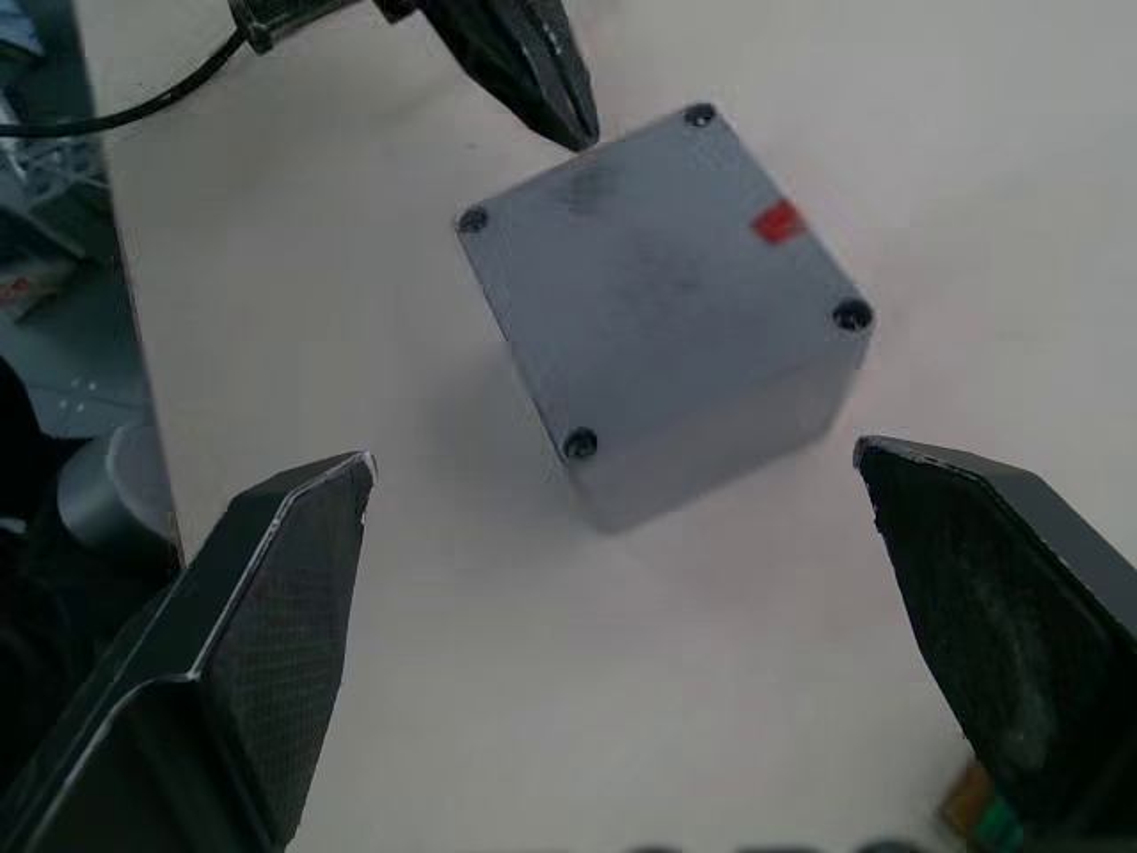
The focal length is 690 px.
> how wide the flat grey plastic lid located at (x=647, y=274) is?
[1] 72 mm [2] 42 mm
[1]
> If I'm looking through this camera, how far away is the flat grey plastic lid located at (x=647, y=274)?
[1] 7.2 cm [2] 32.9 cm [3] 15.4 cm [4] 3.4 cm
[3]
